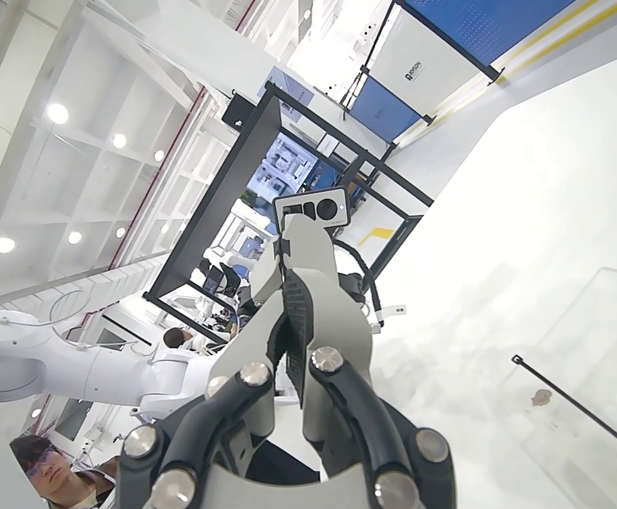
Along the viewing direction, how far away is pixel (170, 224)? Use m.
4.27 m

Please report the distance between the lens and pixel (331, 83). Use m.
3.88 m

how far away is pixel (161, 175) from the camera in this shot
Use m.
3.57 m

Tell me the distance from the viewpoint to pixel (509, 34). Use m.
1.40 m

what's the gap in depth from pixel (425, 157) to pixel (304, 164)
Use m.
0.78 m

Can you estimate how far pixel (304, 164) is from pixel (170, 224)? Use m.
2.47 m

How far back from the lens is pixel (41, 272)? Use m.
2.90 m

